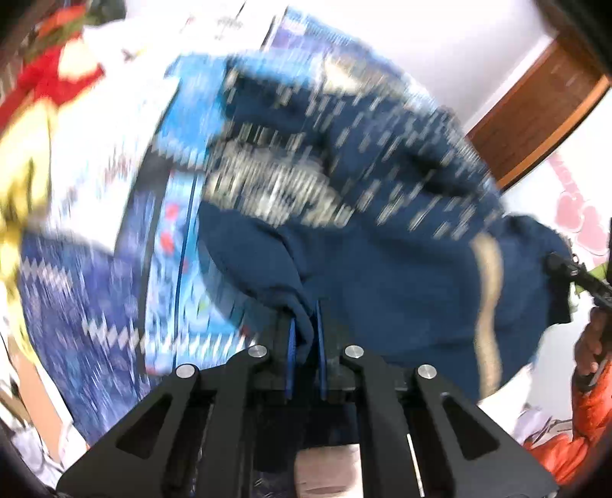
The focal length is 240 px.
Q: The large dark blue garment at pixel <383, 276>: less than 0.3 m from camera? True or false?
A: true
